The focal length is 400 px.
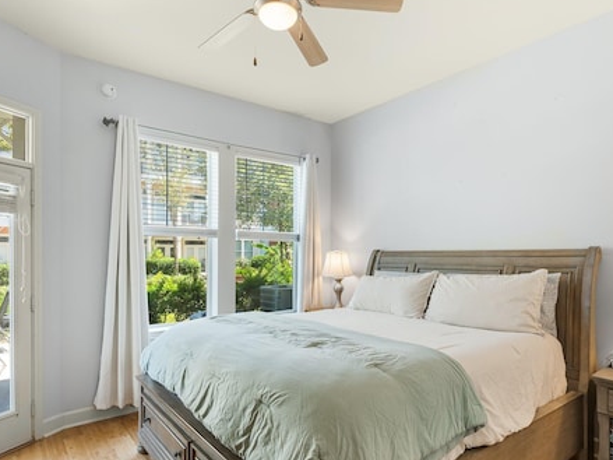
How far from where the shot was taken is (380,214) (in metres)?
4.28

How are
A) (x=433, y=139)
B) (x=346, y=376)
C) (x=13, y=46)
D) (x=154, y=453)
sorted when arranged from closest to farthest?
(x=346, y=376) → (x=154, y=453) → (x=13, y=46) → (x=433, y=139)

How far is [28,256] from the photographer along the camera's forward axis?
294cm

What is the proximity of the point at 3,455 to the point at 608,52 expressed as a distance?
15.8ft

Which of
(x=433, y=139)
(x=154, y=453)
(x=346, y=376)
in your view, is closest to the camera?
(x=346, y=376)

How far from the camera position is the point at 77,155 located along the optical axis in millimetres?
3311

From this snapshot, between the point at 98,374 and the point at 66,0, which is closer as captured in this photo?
the point at 66,0

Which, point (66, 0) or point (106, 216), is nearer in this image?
point (66, 0)

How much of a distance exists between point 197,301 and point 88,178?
1.44m

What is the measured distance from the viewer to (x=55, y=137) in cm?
318

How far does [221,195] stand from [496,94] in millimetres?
2613

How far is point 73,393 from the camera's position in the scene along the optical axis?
3.19m

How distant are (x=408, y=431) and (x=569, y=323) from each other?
5.77ft

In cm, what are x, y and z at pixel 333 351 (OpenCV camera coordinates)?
(13, 58, 187)

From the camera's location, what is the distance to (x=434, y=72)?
3542 mm

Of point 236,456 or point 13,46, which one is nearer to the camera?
point 236,456

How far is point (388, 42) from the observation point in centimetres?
306

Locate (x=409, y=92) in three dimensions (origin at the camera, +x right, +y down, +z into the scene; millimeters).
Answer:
(1018, -1327, 4016)

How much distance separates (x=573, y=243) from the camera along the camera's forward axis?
9.07 ft

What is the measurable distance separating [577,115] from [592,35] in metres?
0.52

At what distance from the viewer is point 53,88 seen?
319 cm

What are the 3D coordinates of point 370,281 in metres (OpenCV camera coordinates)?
(0.57, 0.46, 3.54)

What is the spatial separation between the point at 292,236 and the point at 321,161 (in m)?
0.99
